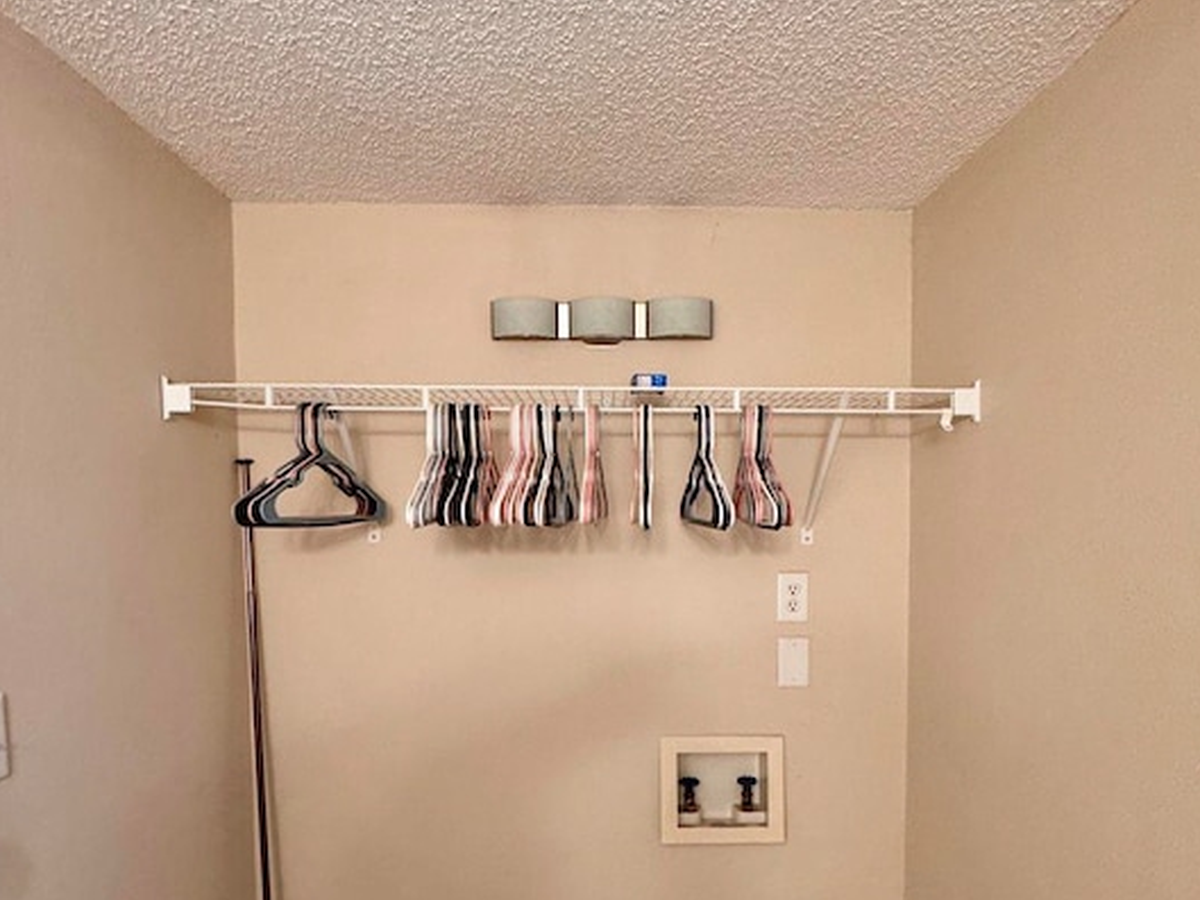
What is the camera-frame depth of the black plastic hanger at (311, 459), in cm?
170.9
